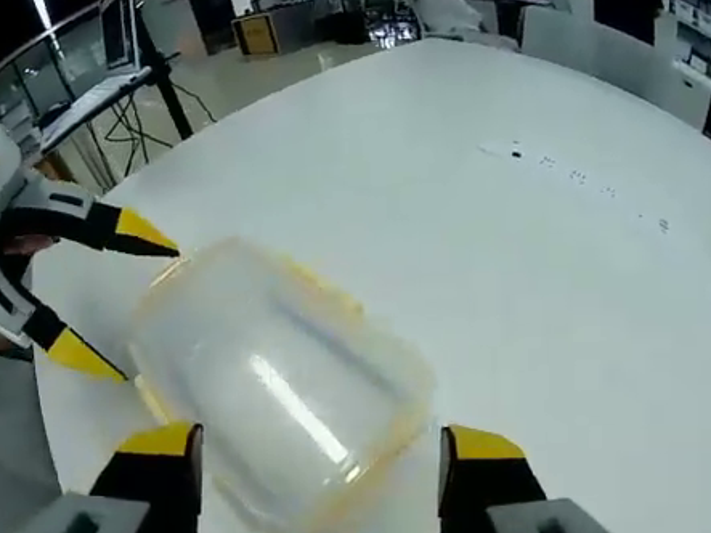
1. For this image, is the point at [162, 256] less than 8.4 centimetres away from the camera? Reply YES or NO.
NO.
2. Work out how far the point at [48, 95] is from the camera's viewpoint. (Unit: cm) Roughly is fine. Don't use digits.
Two hundred eighty centimetres.
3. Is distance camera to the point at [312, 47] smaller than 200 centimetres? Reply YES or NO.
NO.
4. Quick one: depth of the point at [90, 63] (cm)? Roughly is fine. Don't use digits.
Three hundred twenty-six centimetres.
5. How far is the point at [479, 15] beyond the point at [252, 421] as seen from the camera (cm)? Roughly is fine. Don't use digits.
One hundred forty-three centimetres.
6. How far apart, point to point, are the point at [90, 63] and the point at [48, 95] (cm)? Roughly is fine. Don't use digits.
Eighty-nine centimetres.
